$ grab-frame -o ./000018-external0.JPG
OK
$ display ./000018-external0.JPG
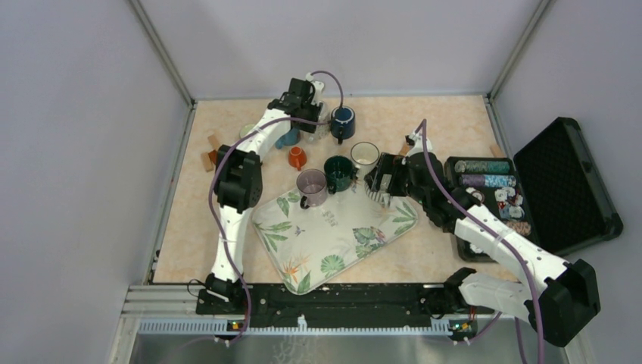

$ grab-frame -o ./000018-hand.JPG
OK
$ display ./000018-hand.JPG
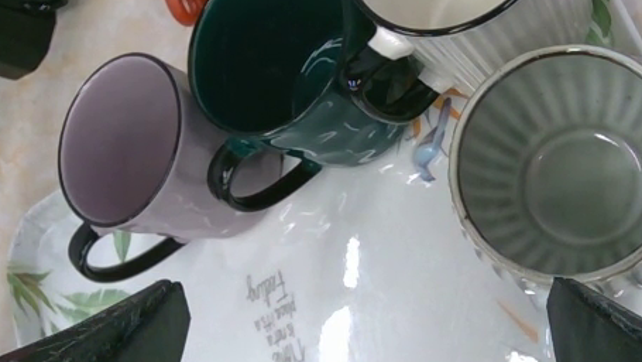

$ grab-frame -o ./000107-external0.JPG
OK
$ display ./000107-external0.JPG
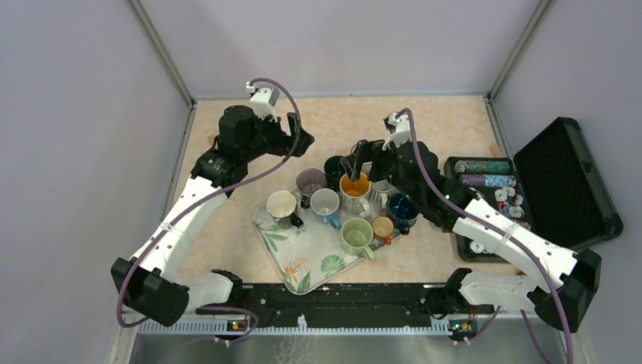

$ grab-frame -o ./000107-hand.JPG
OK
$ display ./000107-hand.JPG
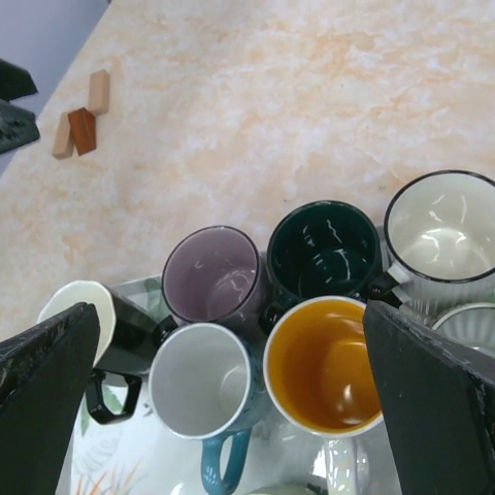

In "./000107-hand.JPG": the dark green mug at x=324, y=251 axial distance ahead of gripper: 19.1 cm
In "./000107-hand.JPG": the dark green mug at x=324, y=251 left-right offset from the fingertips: 8.1 cm to the right
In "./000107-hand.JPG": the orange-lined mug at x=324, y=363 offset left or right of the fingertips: 6.2 cm to the right
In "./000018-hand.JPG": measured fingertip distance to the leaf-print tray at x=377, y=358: 18.4 cm
